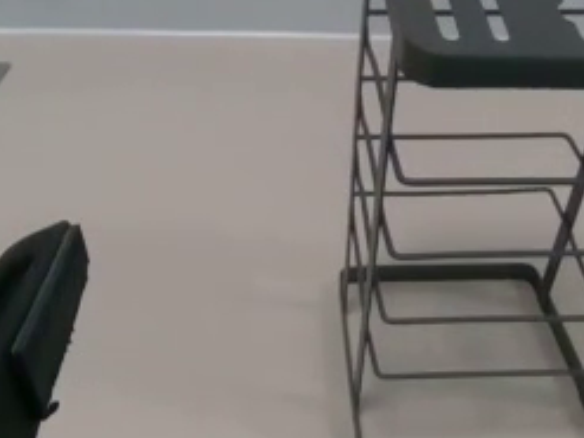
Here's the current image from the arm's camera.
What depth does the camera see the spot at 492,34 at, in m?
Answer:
0.216
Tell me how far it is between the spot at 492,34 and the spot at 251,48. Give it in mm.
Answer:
491
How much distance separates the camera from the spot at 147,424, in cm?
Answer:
35.9
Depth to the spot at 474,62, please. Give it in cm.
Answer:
21.0
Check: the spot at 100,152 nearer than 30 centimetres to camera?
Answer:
No
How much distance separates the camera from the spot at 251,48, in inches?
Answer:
27.2
